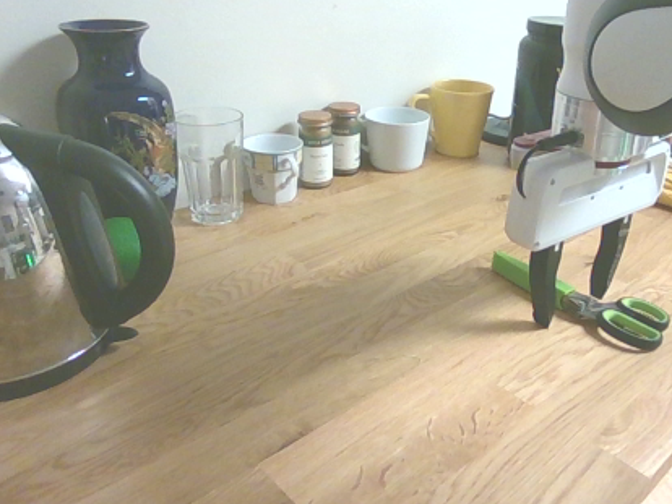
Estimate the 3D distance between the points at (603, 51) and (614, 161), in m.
0.165
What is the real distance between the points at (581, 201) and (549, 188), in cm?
5.3
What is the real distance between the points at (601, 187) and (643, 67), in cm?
19.6
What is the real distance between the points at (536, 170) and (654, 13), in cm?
16.9
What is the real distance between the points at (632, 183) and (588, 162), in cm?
8.3
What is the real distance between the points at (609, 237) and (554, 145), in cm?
15.8
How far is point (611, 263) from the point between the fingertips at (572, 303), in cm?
5.8
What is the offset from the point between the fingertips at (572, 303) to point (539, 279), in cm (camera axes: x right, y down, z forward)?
-4.3, -3.0, -4.8
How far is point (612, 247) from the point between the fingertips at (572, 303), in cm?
7.1
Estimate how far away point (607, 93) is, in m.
0.419
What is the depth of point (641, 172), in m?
0.612
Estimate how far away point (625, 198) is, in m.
0.607
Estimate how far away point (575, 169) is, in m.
0.540
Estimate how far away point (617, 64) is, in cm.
40.5
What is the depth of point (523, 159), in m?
0.519
